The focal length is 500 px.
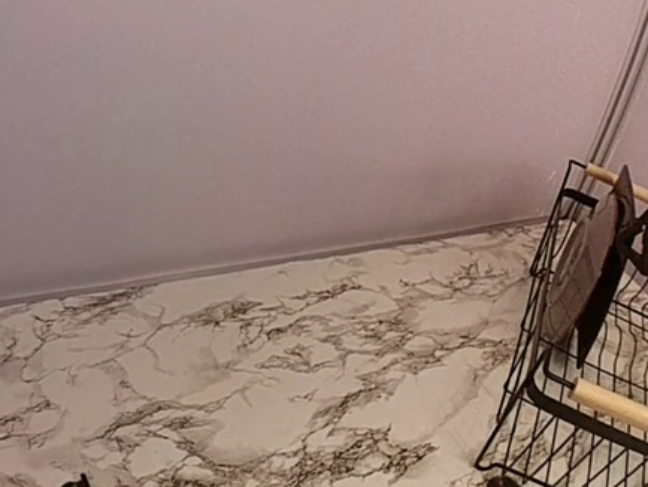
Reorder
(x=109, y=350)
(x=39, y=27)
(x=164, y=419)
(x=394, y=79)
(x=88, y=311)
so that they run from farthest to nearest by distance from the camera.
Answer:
(x=394, y=79), (x=88, y=311), (x=109, y=350), (x=164, y=419), (x=39, y=27)

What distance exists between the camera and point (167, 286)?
626 millimetres

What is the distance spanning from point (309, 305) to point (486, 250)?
336 mm

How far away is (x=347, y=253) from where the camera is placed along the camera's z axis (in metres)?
0.739

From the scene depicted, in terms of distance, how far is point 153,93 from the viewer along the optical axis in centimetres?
50.1

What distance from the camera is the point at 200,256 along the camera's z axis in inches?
26.05

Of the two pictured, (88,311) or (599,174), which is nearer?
(88,311)

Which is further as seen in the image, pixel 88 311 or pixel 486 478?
pixel 88 311

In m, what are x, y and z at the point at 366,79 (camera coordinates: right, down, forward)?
(0.054, -0.201, 0.599)

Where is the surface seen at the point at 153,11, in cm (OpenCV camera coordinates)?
(-16.7, -23.3, 44.6)

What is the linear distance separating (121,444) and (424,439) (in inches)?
12.39

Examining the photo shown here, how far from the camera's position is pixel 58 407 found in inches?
18.01

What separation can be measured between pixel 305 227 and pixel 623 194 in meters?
0.430

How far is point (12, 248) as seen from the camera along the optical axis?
532 millimetres

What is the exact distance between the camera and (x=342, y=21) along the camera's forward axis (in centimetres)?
53.9

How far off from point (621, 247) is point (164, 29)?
0.531m

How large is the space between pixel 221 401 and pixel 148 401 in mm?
78

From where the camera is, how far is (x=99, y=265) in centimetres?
60.2

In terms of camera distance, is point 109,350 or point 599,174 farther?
point 599,174

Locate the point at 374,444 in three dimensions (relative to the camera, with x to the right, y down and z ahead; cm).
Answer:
(5.4, 20.8, 49.4)

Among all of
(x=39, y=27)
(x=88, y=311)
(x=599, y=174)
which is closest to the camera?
(x=39, y=27)

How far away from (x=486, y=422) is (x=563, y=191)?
356 millimetres

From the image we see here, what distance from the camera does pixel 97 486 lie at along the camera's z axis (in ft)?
1.317
